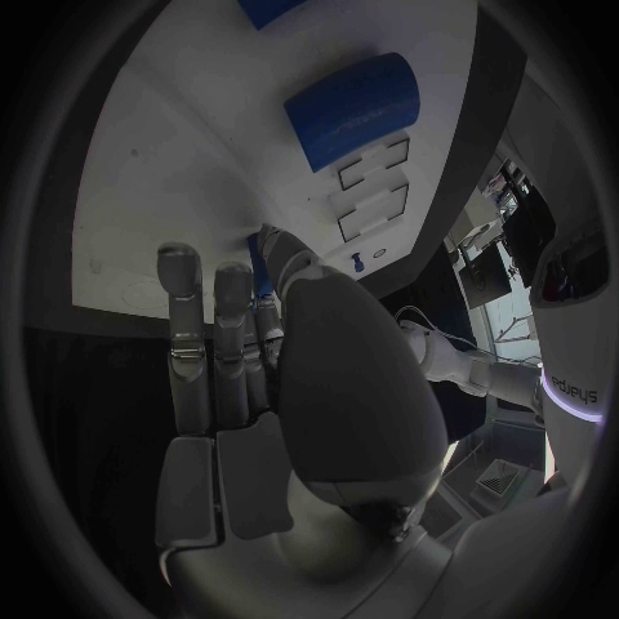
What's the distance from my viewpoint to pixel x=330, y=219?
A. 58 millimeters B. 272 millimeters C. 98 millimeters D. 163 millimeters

D. 163 millimeters

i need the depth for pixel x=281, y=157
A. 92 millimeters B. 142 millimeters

A. 92 millimeters

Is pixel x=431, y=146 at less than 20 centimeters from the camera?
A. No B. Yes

B. Yes

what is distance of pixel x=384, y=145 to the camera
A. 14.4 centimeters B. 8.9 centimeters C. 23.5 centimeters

B. 8.9 centimeters

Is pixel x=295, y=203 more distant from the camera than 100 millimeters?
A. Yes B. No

A. Yes

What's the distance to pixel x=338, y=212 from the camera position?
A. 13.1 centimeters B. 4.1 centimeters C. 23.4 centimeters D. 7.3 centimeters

A. 13.1 centimeters

